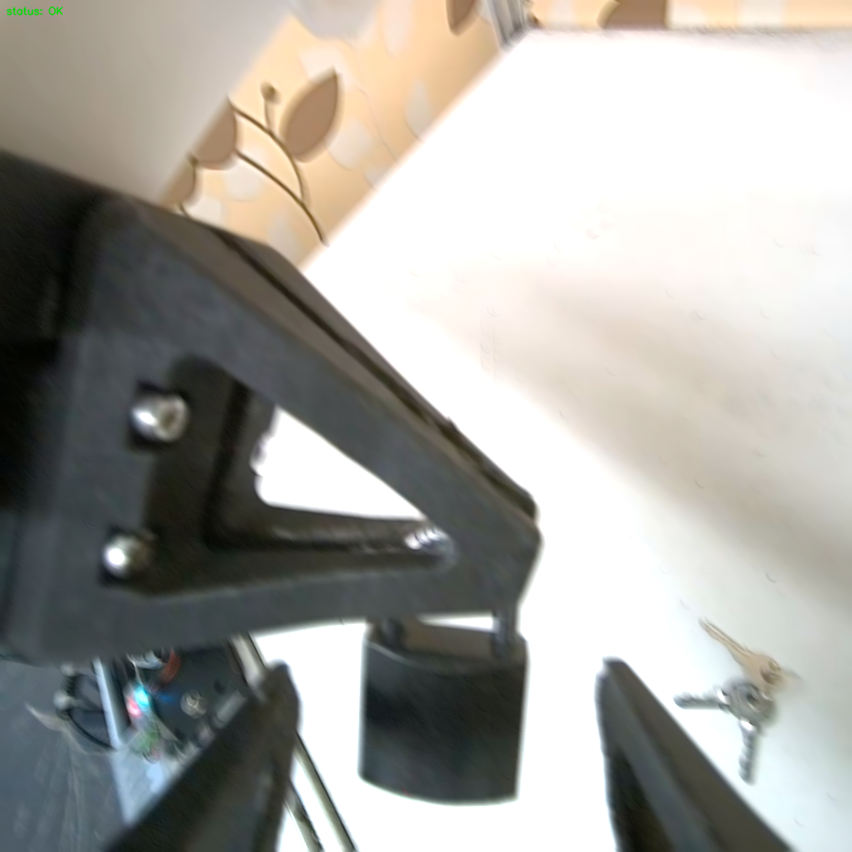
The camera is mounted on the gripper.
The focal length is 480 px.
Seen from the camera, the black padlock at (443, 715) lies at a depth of 87 mm.
